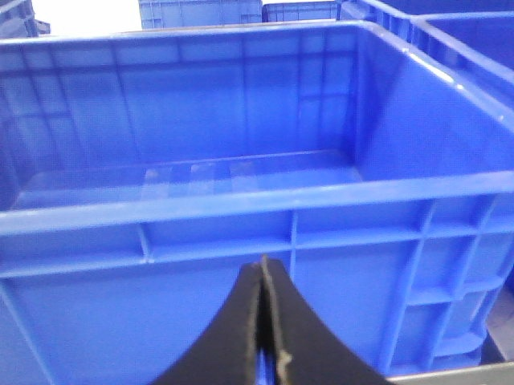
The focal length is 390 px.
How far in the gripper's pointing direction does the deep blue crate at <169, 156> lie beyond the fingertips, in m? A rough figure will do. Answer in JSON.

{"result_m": 0.38}

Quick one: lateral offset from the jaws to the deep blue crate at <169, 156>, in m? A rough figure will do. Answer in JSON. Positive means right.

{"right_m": -0.11}

